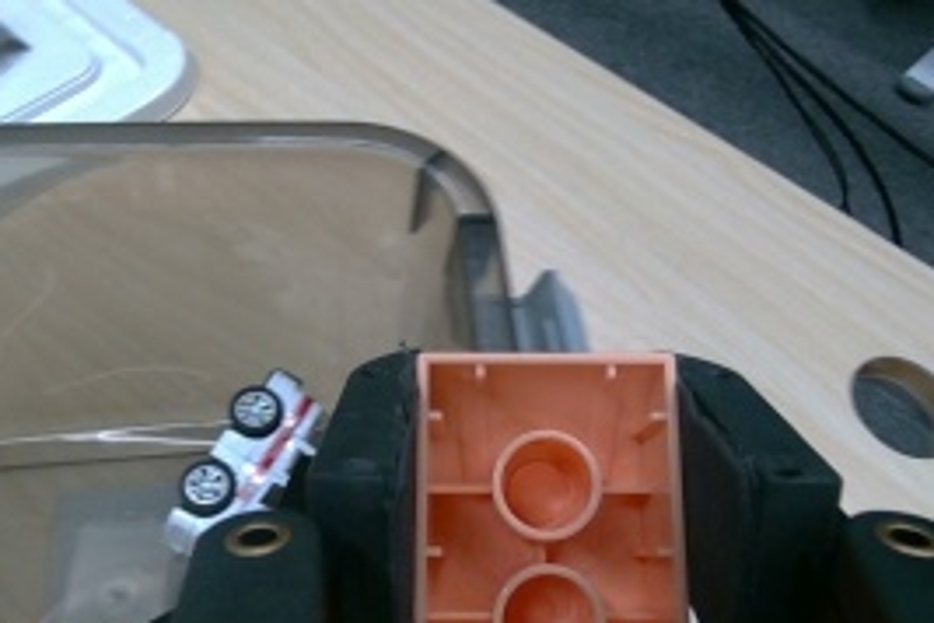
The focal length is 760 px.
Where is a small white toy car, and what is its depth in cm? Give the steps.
Pixel: (232, 481)
Edge pixels: (170, 545), (302, 391)
Size in the image = √((302 − 170)² + (545 − 391)²) = 203 px
True size ≈ 6.1 cm
Depth = focal length × true size ÷ size in the image = 760 × 6.1 ÷ 203 = 22.8 cm
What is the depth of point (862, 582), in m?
0.063
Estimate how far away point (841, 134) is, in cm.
137.0
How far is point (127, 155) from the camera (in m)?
0.192
